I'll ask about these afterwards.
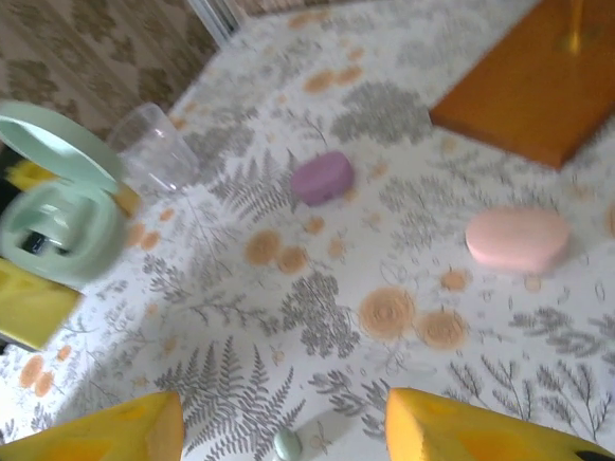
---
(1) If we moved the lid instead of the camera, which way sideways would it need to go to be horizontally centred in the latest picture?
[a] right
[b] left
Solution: a
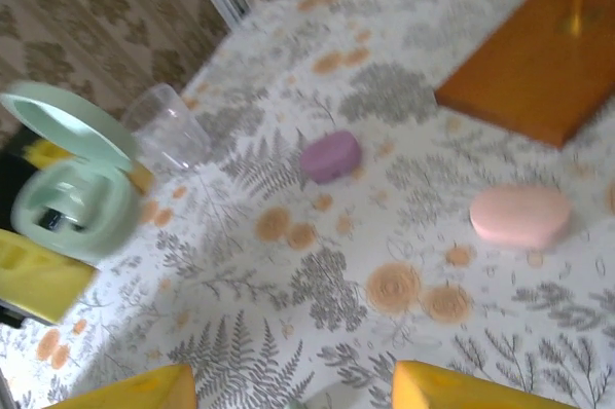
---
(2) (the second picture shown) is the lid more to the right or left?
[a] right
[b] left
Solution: b
